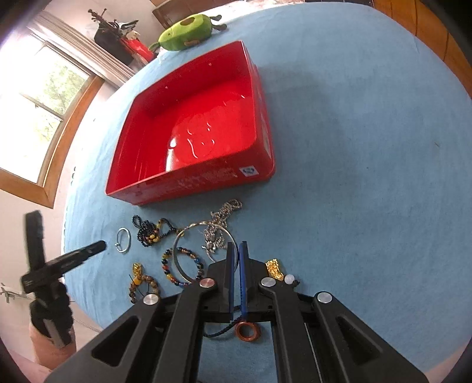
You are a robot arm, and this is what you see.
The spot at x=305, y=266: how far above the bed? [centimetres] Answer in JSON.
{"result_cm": 0.0}
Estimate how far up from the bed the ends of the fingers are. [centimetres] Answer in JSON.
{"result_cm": 6.4}
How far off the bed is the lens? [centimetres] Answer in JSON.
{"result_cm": 18.8}
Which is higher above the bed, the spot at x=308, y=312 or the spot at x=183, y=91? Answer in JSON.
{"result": "spot at x=308, y=312"}
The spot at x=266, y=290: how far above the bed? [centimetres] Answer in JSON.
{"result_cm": 10.8}
